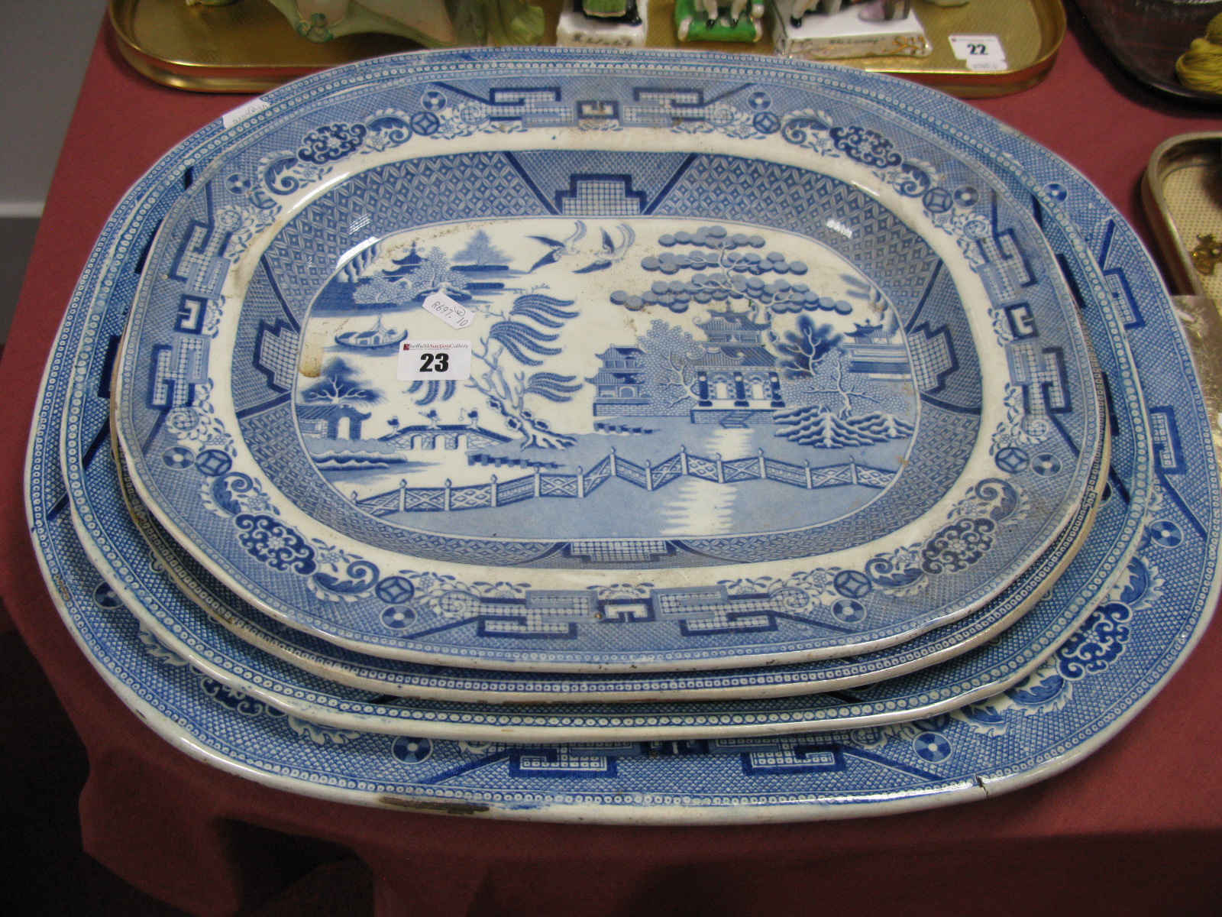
| width across the blue and white willow pattern platter seen at (496, 685) | 0.36 meters. |
